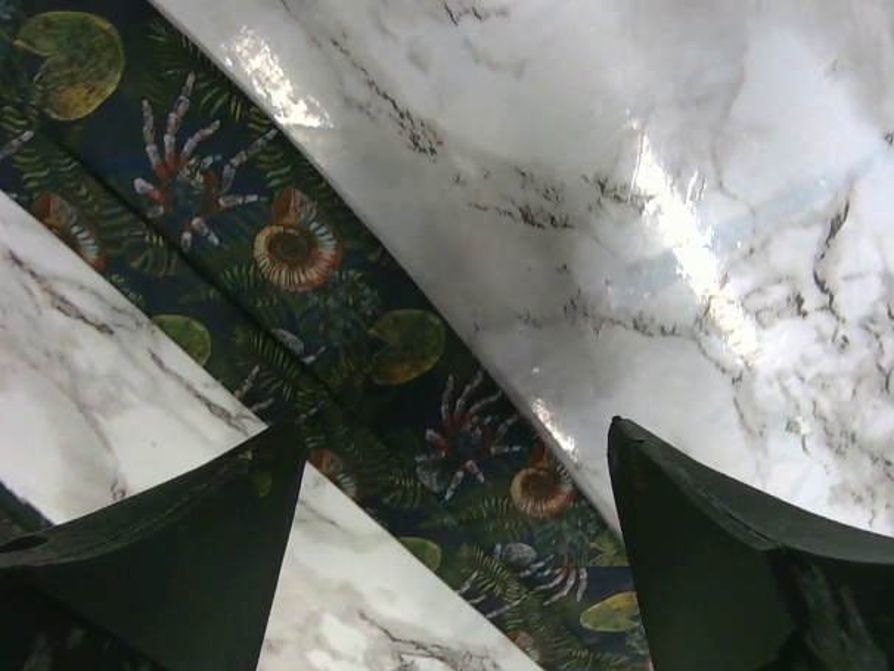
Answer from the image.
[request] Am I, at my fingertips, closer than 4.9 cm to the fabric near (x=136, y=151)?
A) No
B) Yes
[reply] A)
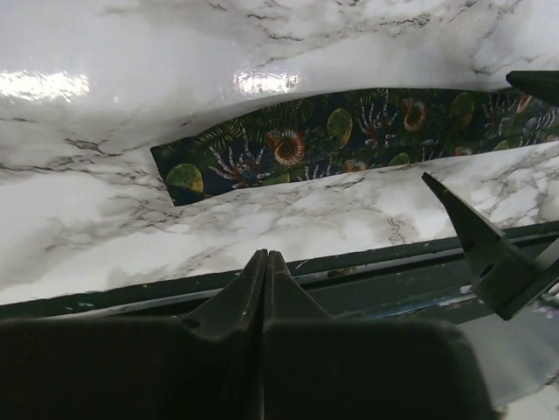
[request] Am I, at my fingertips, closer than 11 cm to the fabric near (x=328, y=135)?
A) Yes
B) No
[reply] A)
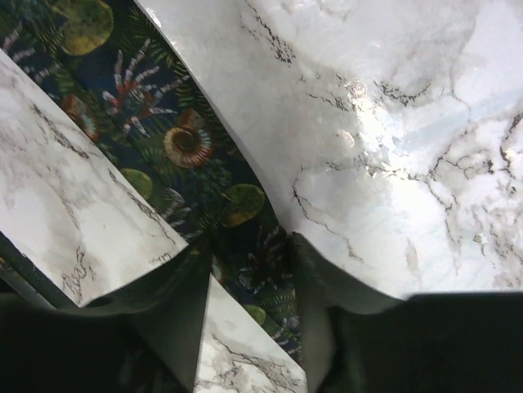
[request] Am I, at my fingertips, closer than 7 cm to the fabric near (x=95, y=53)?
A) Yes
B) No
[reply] B)
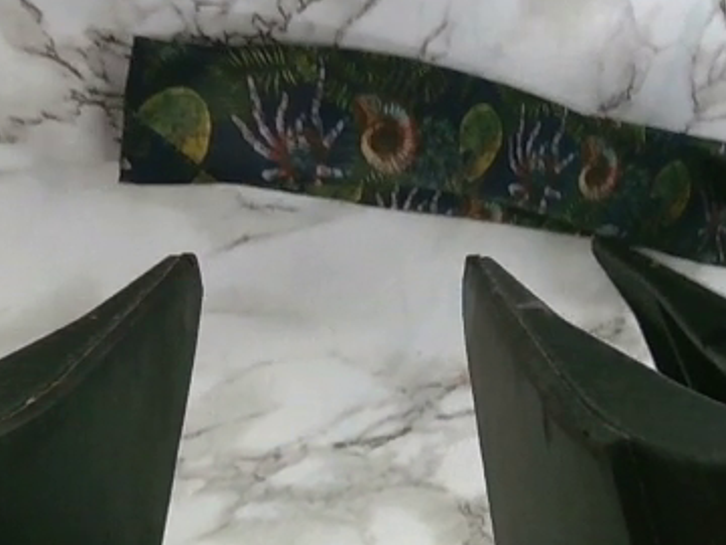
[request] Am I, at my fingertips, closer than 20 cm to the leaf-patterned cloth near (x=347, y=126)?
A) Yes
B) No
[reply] A)
